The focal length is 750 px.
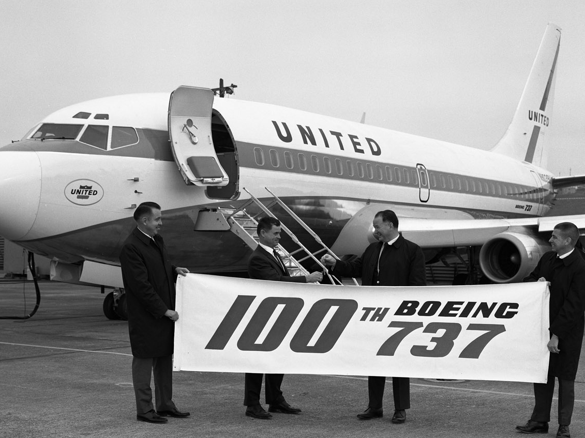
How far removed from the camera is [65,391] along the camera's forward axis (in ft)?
23.0

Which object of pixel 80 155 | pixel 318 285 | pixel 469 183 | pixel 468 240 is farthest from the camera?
pixel 469 183

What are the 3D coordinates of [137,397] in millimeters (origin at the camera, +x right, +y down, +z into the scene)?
(-1232, 1424, 5948)

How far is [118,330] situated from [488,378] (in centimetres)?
739

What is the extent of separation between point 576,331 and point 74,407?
4110 mm

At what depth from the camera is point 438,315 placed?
6.40 meters

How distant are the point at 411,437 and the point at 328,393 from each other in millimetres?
1753

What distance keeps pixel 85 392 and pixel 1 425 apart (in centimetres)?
143

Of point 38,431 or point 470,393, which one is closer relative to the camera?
point 38,431

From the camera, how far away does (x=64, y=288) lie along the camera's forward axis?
26630 mm

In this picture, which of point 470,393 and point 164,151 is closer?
point 470,393

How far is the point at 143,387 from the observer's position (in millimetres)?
5965

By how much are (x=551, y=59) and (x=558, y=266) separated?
2134 centimetres

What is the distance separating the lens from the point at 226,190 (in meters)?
12.5

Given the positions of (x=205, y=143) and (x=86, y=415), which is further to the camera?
(x=205, y=143)

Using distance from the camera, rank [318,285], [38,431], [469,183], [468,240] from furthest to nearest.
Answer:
[469,183] → [468,240] → [318,285] → [38,431]

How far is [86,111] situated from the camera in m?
11.8

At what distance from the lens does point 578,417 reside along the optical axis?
6351 mm

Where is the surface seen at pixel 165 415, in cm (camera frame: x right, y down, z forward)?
(-104, 161, 615)

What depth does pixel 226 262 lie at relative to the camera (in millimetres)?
12859

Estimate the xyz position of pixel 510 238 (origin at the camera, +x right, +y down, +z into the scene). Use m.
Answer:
(3.92, 0.36, 13.62)

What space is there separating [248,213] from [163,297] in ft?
21.1

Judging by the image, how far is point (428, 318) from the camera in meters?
6.40
